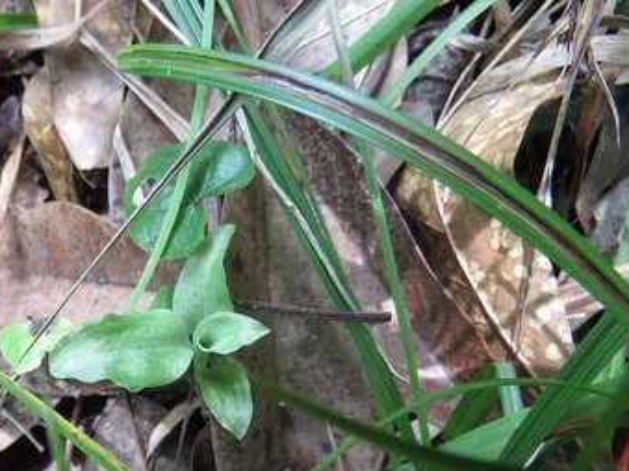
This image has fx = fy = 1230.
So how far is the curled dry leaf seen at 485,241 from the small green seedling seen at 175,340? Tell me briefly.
~70 mm
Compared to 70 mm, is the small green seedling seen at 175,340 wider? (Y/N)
N
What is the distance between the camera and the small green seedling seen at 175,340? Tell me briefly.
Its depth is about 243 mm.
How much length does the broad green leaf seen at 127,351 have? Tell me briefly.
I'd say 28 mm.
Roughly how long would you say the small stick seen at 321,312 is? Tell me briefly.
I make the small stick seen at 321,312 about 30 mm.
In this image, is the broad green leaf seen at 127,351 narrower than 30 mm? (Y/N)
Y
